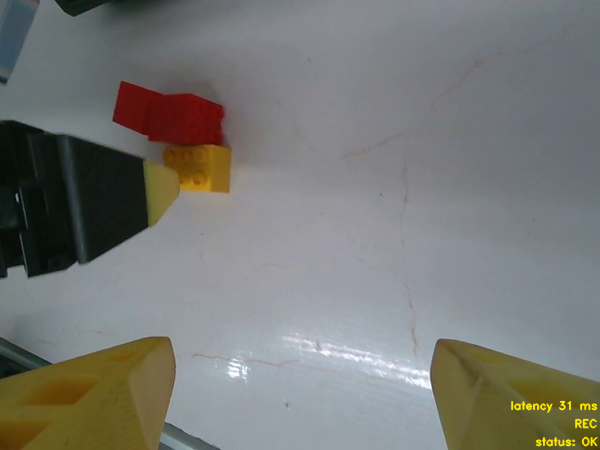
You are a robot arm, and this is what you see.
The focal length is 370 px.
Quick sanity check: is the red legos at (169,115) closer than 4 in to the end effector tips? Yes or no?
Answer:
No
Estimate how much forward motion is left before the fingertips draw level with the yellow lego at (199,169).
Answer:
6.7 in
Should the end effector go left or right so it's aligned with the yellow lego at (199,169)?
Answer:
Left
